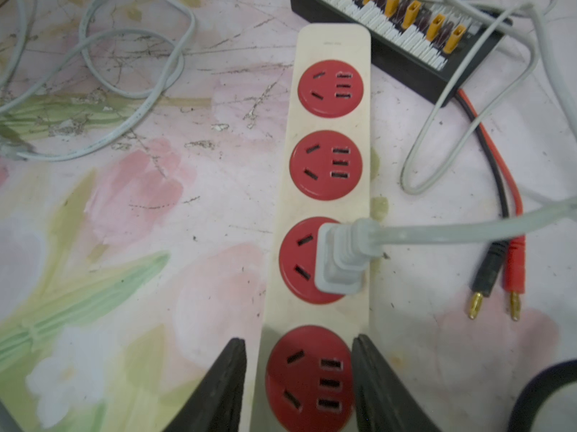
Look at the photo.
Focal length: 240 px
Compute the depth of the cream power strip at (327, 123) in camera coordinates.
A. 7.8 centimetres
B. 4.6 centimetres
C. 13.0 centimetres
C.
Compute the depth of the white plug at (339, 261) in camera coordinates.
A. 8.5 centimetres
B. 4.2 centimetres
A.
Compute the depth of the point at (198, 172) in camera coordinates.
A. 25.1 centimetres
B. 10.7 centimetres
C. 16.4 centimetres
C.
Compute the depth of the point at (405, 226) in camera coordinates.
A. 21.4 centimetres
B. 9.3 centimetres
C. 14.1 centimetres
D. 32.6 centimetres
C.
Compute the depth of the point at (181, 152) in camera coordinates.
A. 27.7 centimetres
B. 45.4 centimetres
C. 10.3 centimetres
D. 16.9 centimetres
D.
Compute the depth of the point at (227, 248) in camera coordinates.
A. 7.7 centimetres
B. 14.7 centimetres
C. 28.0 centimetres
B.
